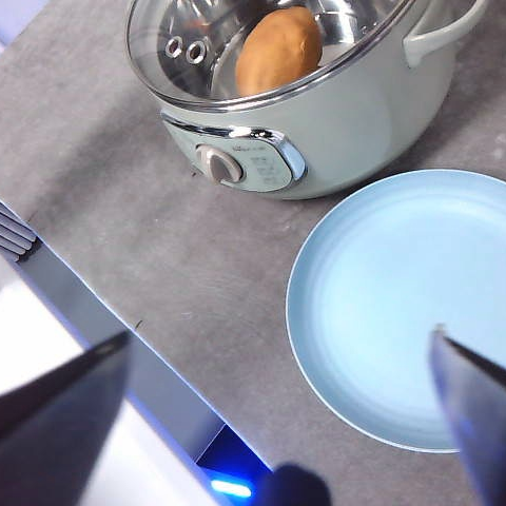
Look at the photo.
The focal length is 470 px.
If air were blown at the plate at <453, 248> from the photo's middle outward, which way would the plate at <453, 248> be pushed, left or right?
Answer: right
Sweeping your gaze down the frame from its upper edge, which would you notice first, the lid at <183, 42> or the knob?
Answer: the lid
